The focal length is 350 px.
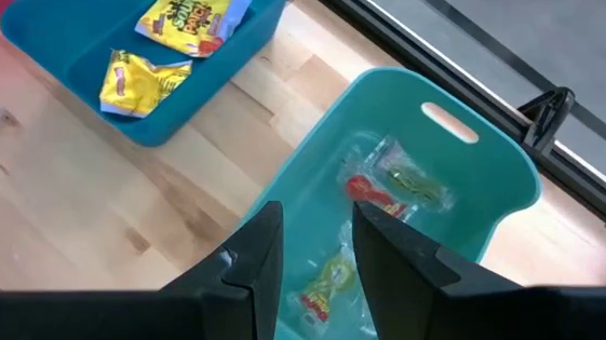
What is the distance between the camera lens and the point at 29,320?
34 millimetres

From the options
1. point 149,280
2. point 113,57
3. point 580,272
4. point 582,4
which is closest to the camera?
point 149,280

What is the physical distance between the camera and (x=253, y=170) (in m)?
0.289

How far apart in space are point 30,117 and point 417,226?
323mm

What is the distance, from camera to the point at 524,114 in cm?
35.4

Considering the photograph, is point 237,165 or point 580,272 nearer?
point 237,165

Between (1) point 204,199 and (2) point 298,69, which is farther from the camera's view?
(2) point 298,69

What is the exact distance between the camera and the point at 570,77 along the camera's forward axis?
1.530 metres

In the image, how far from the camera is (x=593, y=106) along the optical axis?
4.920ft

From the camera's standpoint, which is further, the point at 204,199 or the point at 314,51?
the point at 314,51

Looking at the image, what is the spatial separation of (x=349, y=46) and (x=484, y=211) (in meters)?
0.190

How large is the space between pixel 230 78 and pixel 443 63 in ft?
0.652

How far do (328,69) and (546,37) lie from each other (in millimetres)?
1716

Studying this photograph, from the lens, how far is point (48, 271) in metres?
0.243

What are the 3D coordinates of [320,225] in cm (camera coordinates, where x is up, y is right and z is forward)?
(-4.3, 1.3, 28.0)

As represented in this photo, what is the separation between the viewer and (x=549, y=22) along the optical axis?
1.606 m

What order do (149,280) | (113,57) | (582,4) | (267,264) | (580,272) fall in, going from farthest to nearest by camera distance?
(582,4)
(580,272)
(113,57)
(149,280)
(267,264)

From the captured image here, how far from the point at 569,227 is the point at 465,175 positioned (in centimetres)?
12.8

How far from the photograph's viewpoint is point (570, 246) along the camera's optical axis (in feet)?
1.036

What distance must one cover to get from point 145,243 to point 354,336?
0.168 m

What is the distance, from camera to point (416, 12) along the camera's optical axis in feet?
4.972

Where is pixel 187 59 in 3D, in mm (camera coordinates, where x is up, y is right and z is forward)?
(97, -102, 305)

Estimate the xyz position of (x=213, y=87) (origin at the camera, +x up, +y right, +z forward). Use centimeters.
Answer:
(6.8, -7.4, 28.7)
